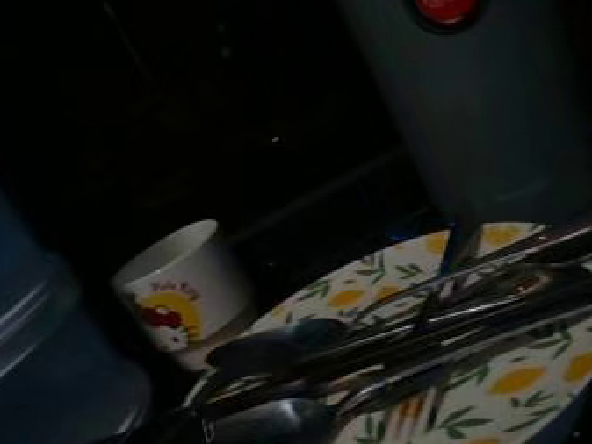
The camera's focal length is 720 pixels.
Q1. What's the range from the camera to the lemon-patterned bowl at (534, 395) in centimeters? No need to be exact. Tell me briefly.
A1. Estimated at 21 cm.

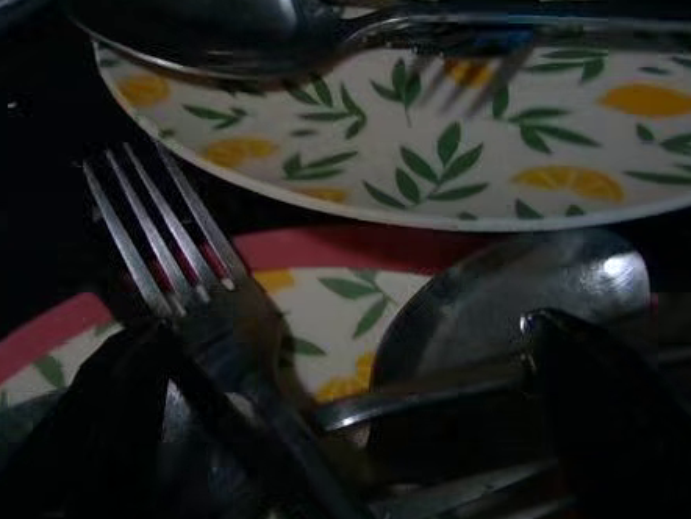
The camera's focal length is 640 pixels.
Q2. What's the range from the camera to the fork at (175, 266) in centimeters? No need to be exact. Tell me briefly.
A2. Estimated at 15 cm.

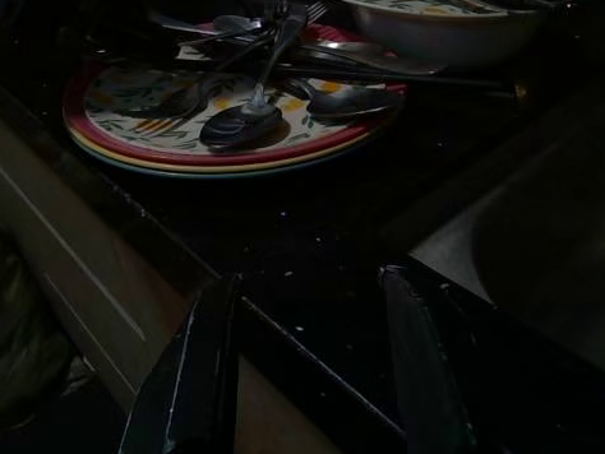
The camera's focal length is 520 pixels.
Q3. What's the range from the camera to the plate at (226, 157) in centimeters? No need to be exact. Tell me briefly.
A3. Estimated at 24 cm.

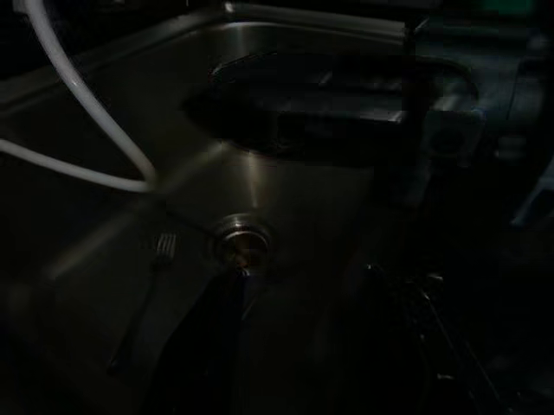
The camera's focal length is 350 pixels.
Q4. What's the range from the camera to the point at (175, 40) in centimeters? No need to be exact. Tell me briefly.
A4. Estimated at 44 cm.

